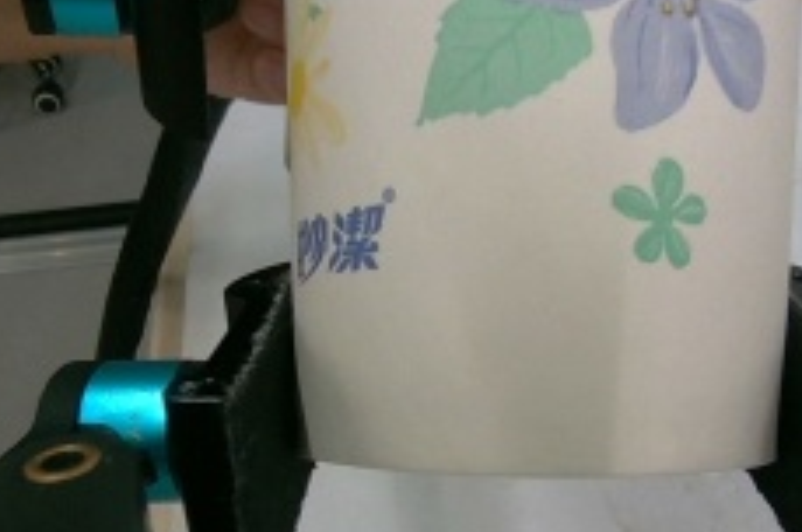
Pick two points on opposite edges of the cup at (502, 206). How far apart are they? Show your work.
Real size: about 5.6 cm
Edge pixels: (292, 206), (789, 206)
Size in the image = 789 - 292 = 497 px
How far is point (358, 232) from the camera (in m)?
0.080
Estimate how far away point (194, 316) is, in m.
0.318
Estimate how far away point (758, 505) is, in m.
0.241
